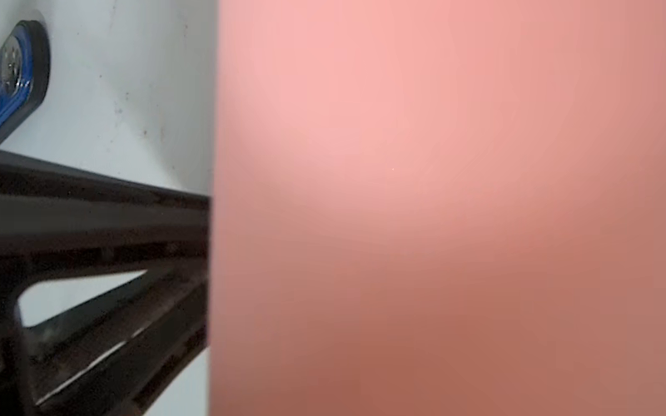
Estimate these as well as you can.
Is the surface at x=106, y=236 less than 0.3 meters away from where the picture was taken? Yes.
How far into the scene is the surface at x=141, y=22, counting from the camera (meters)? 0.186 meters.
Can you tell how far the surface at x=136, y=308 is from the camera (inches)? 5.4 inches.
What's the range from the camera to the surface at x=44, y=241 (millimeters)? 112 millimeters.
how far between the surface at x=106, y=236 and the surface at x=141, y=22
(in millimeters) 95 millimeters.
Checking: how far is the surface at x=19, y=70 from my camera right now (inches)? 10.0 inches.
